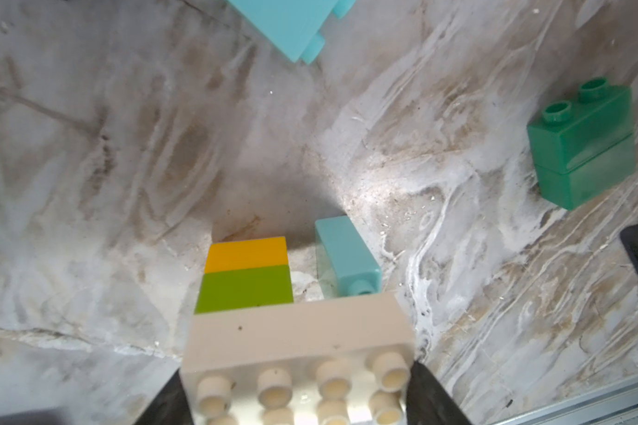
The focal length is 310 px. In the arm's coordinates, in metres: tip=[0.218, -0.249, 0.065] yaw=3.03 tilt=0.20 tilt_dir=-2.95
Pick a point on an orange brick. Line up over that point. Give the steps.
Orange brick: at (247, 254)
Spot straight below the gripper: (302, 380)
Error right in the picture ~ -0.014 m
Error up in the picture ~ 0.020 m
Picture right, in the arm's axes = (cos(yaw), sin(yaw)) = (cos(3.03), sin(3.03)) = (-0.994, 0.111)
Picture up, in the arm's axes = (-sin(yaw), cos(yaw)) = (-0.111, -0.994)
Move = error right * picture right + error up * picture up = -0.014 * (-0.994, 0.111) + 0.020 * (-0.111, -0.994) = (0.012, -0.021) m
Target = tip + move = (0.218, -0.249) + (0.012, -0.021) = (0.230, -0.270) m
Distance to move = sqrt(0.012**2 + (-0.021)**2) = 0.024 m
Lined up already (within 0.02 m)? 0.024 >= 0.02, so no
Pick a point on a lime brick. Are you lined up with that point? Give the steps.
Lime brick: at (244, 288)
Spot straight below the gripper: (302, 380)
Error right in the picture ~ -0.016 m
Error up in the picture ~ 0.018 m
Picture right, in the arm's axes = (cos(yaw), sin(yaw)) = (cos(3.03), sin(3.03)) = (-0.994, 0.111)
Picture up, in the arm's axes = (-sin(yaw), cos(yaw)) = (-0.111, -0.994)
Move = error right * picture right + error up * picture up = -0.016 * (-0.994, 0.111) + 0.018 * (-0.111, -0.994) = (0.014, -0.020) m
Target = tip + move = (0.218, -0.249) + (0.014, -0.020) = (0.232, -0.269) m
Distance to move = sqrt(0.014**2 + (-0.020)**2) = 0.024 m
Lined up (within 0.02 m)? 0.024 >= 0.02, so no
